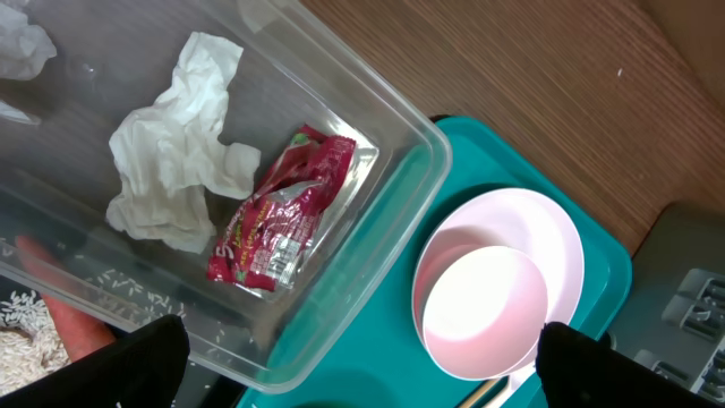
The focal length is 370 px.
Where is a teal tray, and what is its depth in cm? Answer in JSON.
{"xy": [376, 372], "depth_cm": 34.5}
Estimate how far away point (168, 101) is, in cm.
24.2
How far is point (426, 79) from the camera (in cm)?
31.4
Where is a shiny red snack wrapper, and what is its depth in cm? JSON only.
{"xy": [263, 244], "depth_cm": 25.5}
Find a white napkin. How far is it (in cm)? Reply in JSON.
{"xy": [172, 158], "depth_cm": 24.2}
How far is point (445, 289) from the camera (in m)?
0.342
